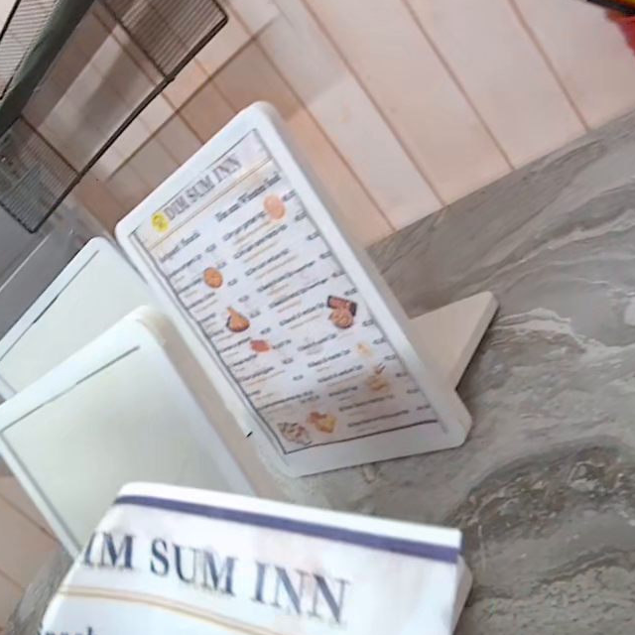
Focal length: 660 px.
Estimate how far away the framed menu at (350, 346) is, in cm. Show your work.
True span ≈ 22.7 cm
Opposite edges: (184, 164), (444, 448)
Span in the image = √((444 − 184)² + (448 − 164)²) = 385 px
Depth = focal length × true span / span in the image = 660 × 22.7 / 385 = 38.9 cm
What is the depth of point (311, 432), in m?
0.47
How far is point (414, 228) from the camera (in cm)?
66.7
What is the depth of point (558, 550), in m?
0.31
